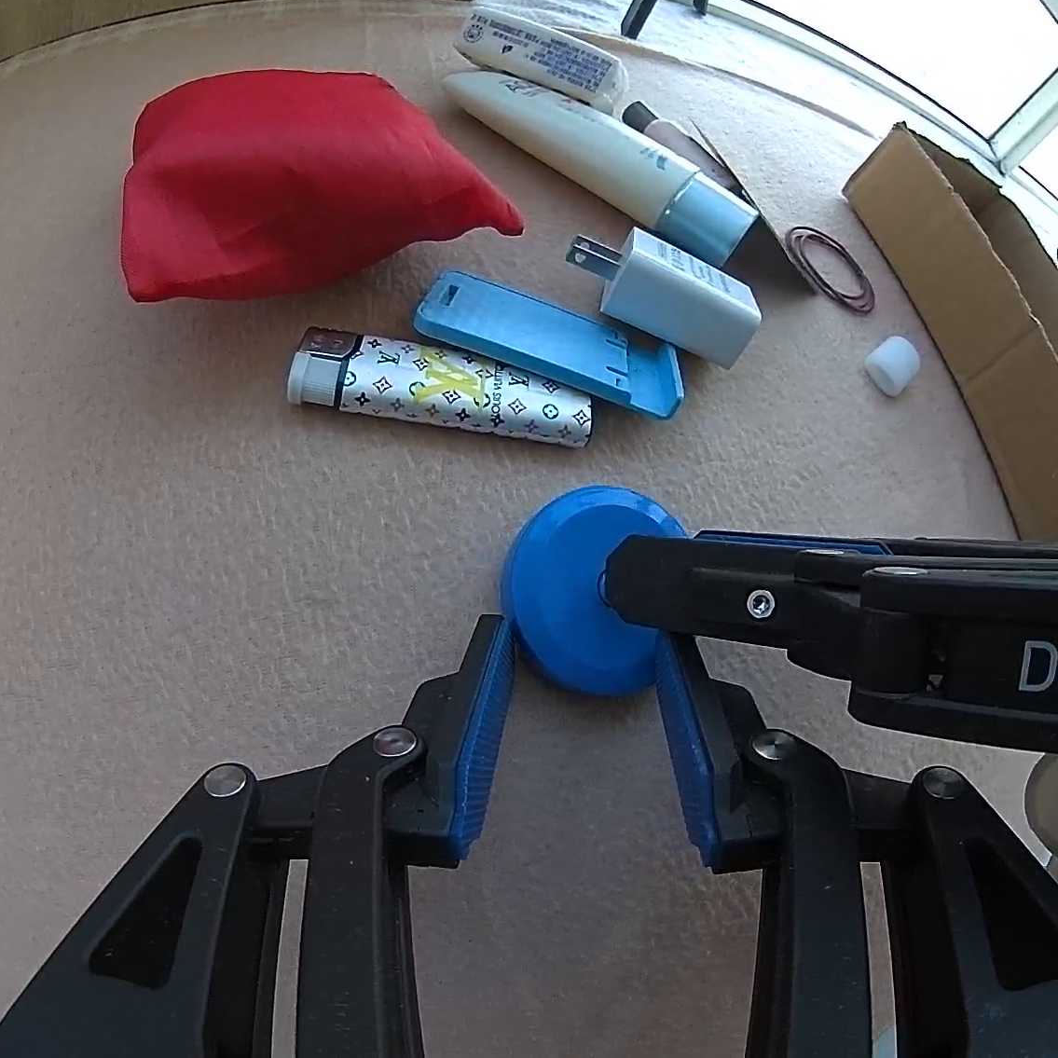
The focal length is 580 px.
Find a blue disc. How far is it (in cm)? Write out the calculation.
Pixel: (578, 643)
Edges: (564, 687), (609, 487)
Size in pixels = √((609 - 564)² + (687 - 487)²) = 205 px
True size ≈ 4.9 cm
Distance from the camera = focal length · true size / size in pixels = 580 · 4.9 / 205 = 13.9 cm
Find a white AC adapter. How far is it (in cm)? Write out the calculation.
Pixel: (661, 290)
Edges: (571, 246), (751, 336)
Size in pixels = √((751 - 571)² + (336 - 246)²) = 201 px
True size ≈ 6.6 cm
Distance from the camera = focal length · true size / size in pixels = 580 · 6.6 / 201 = 19.0 cm
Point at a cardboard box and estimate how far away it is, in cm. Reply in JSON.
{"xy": [961, 248], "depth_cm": 24.6}
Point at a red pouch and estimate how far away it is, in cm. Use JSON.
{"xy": [267, 180], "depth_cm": 11.2}
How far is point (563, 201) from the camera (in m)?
0.215
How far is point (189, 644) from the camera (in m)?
0.111
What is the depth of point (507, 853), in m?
0.117
